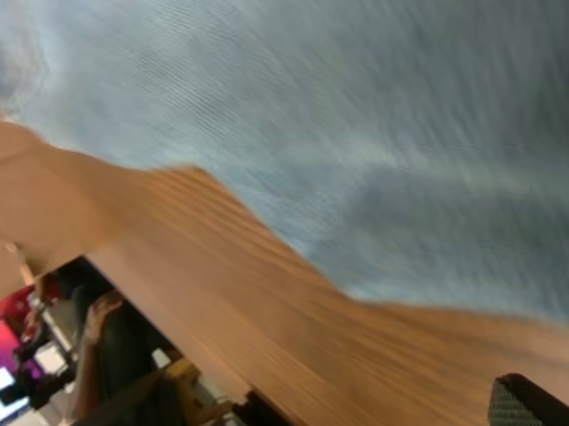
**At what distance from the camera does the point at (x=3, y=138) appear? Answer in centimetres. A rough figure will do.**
About 58 centimetres from the camera.

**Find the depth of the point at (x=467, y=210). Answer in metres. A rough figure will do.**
Roughly 0.12 metres from the viewpoint.

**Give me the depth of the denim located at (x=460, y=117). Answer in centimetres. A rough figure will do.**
11 centimetres.

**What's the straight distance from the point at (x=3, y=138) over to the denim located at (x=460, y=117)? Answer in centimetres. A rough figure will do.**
It comes to 59 centimetres.

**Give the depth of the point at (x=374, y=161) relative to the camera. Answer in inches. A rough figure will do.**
Close to 5 inches.

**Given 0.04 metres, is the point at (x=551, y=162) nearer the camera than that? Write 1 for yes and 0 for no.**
0

